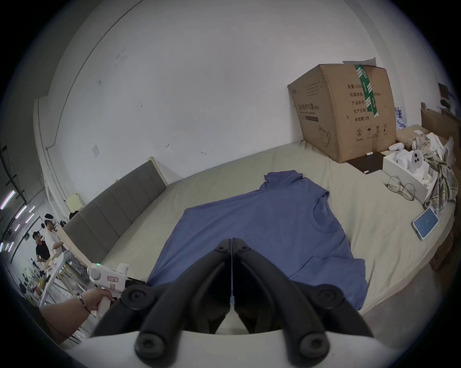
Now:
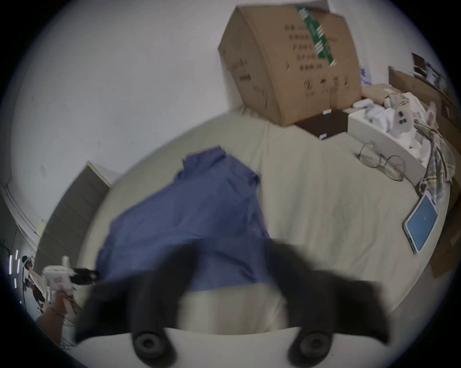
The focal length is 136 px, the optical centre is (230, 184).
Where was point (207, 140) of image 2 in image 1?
[279, 165]
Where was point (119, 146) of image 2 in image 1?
[188, 152]
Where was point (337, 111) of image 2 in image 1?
[377, 153]
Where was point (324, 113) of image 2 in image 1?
[367, 154]
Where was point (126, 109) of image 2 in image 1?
[203, 122]
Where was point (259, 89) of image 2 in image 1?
[323, 131]
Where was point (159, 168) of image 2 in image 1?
[235, 178]
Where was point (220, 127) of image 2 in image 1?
[288, 155]
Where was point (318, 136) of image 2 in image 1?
[362, 172]
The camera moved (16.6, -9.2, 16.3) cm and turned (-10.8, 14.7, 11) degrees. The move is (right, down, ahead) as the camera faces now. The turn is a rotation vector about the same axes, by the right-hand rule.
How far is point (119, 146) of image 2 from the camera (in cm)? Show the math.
Match in image 1: (188, 152)
Lens distortion: too large to triangulate
Depth ≈ 89.4 cm
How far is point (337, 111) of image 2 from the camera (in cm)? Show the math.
Match in image 1: (377, 153)
Lens distortion: too large to triangulate
Depth ≈ 41.5 cm
